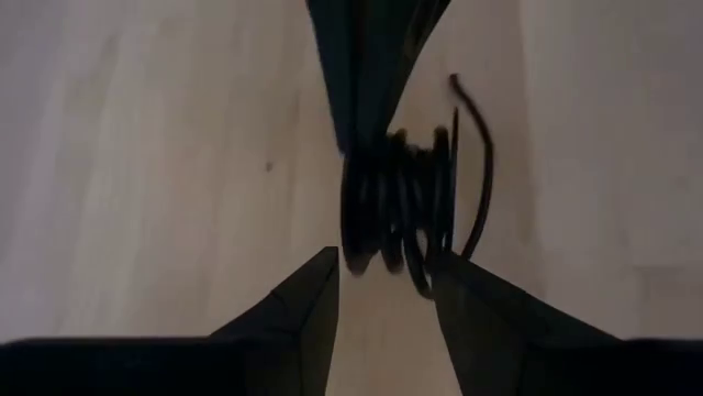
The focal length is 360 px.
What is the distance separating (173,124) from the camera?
0.216m

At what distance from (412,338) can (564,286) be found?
0.252 feet

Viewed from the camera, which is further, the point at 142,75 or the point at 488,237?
the point at 142,75

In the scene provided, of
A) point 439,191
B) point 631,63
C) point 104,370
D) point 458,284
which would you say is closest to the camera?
point 104,370

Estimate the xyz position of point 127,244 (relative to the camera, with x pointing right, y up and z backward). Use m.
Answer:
(-0.129, -0.025, -0.202)

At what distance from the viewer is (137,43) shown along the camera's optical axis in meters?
0.234

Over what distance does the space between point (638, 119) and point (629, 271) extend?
79 millimetres

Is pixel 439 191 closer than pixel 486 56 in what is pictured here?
Yes

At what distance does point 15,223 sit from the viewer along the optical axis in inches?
8.43

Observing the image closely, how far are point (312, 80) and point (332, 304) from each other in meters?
0.158

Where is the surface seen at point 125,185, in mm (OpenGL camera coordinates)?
(-136, 9, -211)

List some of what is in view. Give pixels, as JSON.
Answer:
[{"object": "thin black cord", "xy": [402, 209]}]

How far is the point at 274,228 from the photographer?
0.634ft

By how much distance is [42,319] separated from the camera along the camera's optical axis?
198 millimetres

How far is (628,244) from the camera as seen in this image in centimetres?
16.9

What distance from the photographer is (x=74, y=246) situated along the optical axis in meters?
0.206

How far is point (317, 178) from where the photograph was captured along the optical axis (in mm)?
197
